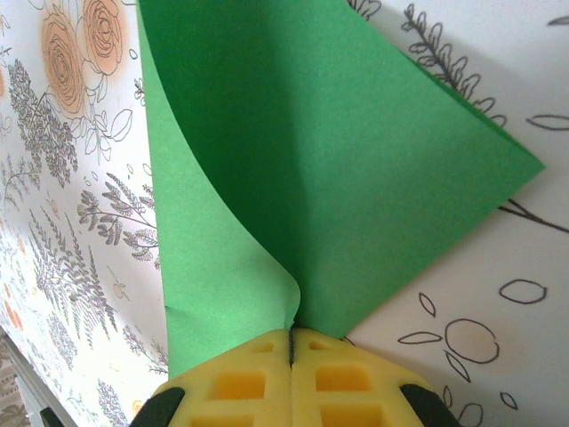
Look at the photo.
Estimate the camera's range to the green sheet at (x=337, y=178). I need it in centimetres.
About 6.9 centimetres.
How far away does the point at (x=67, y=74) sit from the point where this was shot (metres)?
0.143 metres.
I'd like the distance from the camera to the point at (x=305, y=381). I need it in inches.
2.5 inches, roughly.
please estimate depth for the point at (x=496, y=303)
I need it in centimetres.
I'd say 5.8 centimetres.
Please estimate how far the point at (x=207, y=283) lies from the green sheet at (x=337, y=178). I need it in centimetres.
The distance is about 5.3 centimetres.
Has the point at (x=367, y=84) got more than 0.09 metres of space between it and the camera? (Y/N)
N
